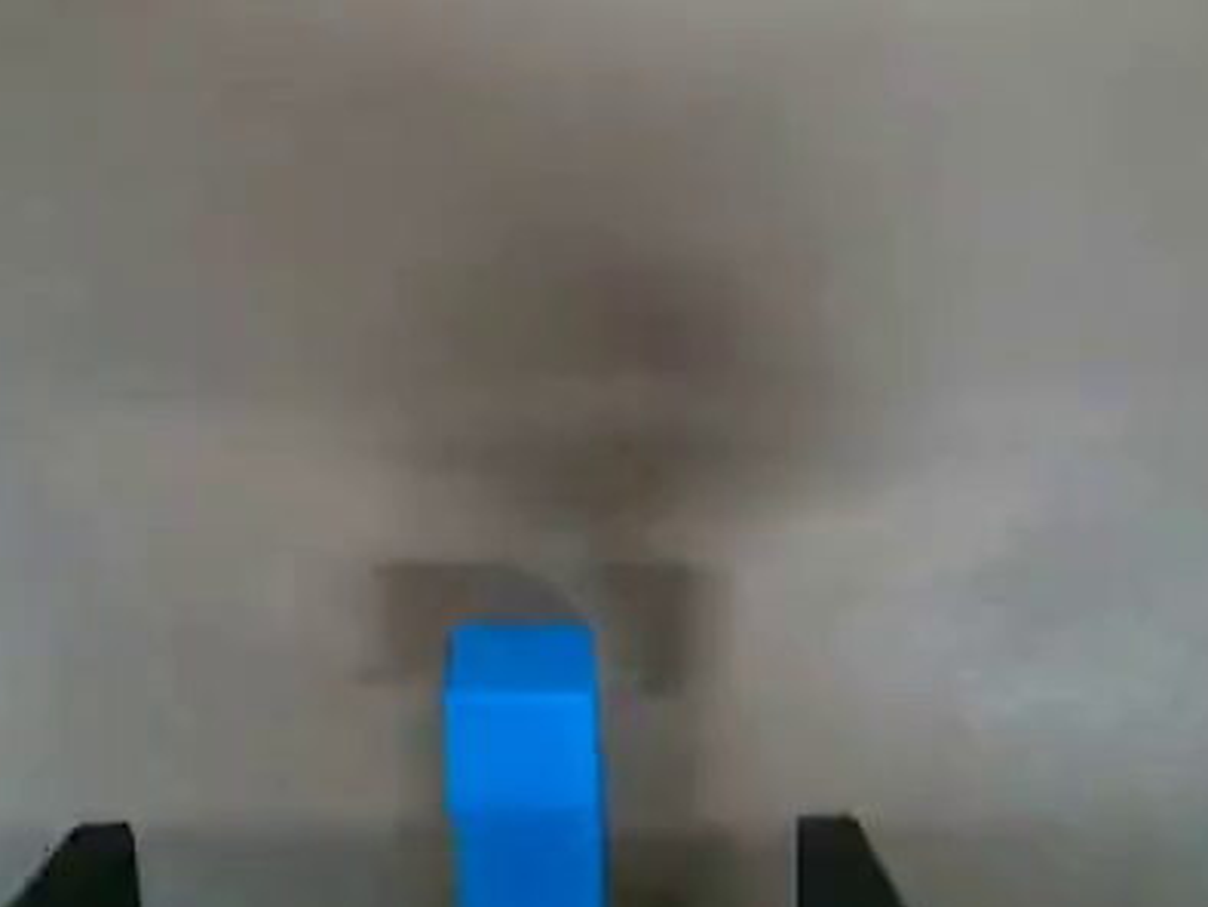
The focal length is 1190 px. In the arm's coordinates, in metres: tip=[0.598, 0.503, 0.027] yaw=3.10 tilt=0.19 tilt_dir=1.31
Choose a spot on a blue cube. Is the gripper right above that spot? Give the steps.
Blue cube: pixel (525, 776)
Where the gripper would land: (478, 831)
Error right in the picture ≈ 0.007 m
Error up in the picture ≈ 0.019 m
Picture right, in the arm's axes = (cos(yaw), sin(yaw)) = (cos(3.10), sin(3.10)) = (-0.999, 0.042)
Picture up, in the arm's axes = (-sin(yaw), cos(yaw)) = (-0.042, -0.999)
Move = error right × picture right + error up × picture up = 0.007 × (-0.999, 0.042) + 0.019 × (-0.042, -0.999) = (-0.008, -0.019) m
Target = tip + move = (0.598, 0.503) + (-0.008, -0.019) = (0.590, 0.484) m
Distance to move = √((-0.008)² + (-0.019)²) = 0.021 m
Lined up (within 0.02 m)? 0.021 ≥ 0.02, so no
